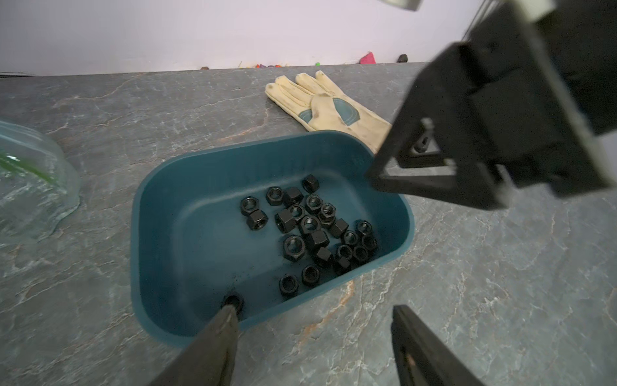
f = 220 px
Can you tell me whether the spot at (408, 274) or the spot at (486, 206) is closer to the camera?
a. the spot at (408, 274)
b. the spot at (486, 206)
b.

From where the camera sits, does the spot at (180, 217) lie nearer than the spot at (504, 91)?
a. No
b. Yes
a.

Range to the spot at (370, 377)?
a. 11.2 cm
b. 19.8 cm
b.

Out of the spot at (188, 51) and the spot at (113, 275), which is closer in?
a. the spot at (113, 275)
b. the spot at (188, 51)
a.

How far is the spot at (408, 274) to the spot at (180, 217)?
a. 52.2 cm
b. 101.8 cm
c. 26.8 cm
c.

